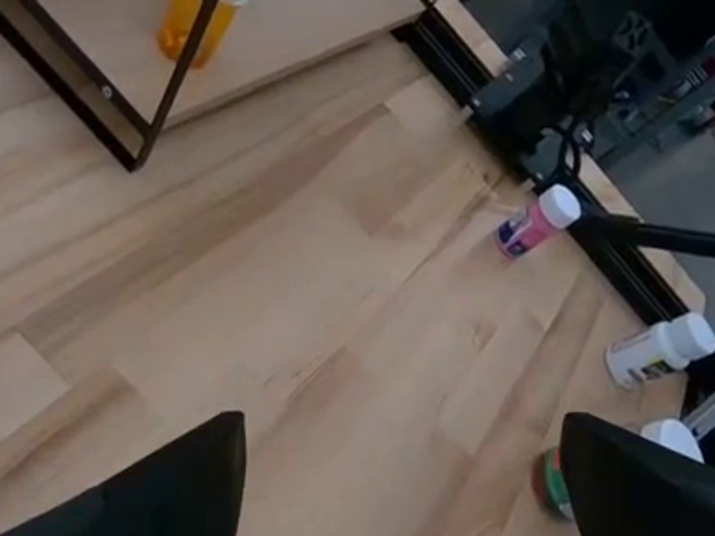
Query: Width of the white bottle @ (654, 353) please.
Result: Somewhere near 4.9 cm.
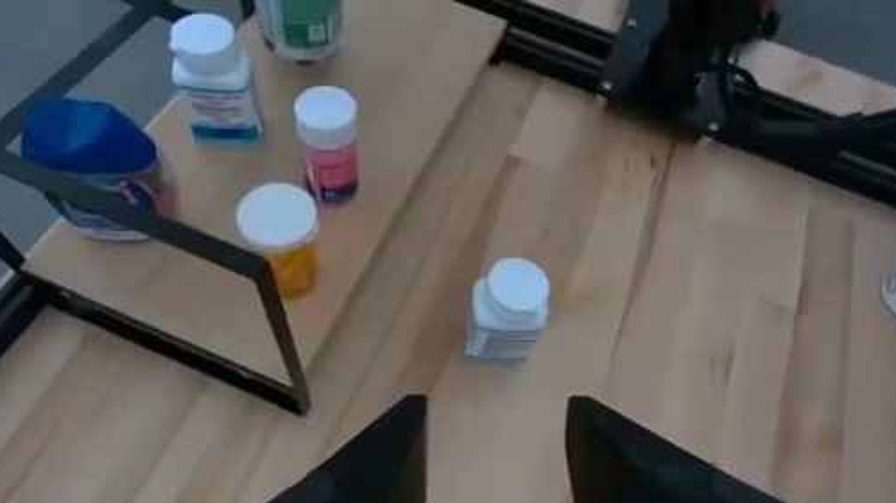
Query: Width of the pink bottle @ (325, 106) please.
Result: Somewhere near 3.3 cm.
